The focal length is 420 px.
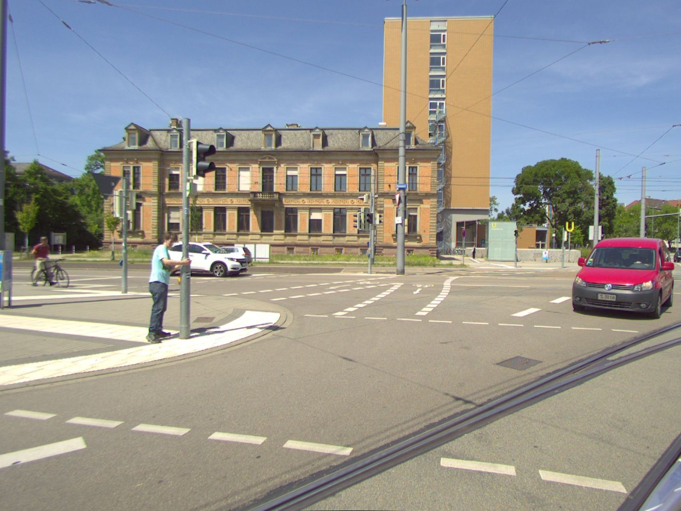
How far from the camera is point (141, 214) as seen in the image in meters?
45.7

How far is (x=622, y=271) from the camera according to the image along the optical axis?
955cm

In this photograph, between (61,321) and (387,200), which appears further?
(387,200)

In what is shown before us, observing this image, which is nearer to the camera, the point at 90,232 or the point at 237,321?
the point at 237,321

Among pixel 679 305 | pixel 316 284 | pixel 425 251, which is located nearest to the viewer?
pixel 679 305

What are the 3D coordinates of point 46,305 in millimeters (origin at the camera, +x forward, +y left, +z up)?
(10099, 6867, -1133)

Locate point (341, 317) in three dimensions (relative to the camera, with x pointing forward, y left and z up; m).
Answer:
(9.22, -0.04, -1.30)

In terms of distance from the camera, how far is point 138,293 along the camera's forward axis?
43.5 feet

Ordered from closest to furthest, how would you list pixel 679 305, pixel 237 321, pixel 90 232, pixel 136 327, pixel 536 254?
1. pixel 136 327
2. pixel 237 321
3. pixel 679 305
4. pixel 536 254
5. pixel 90 232

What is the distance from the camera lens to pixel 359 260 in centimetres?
3803

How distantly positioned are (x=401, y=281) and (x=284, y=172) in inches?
1206

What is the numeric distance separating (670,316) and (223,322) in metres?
9.64

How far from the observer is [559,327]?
26.2 ft

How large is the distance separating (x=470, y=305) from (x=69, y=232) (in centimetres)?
5510

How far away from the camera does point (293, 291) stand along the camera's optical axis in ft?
47.2

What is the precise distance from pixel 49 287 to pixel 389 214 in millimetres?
32375

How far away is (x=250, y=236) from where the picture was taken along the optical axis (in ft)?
148

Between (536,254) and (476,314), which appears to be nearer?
(476,314)

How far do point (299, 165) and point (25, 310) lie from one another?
36.7m

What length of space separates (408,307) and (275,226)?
35.7m

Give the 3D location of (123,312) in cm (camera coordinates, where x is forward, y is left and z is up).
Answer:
(947, 478, -120)

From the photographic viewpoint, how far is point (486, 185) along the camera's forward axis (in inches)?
2702

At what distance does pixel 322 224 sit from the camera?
44423 millimetres
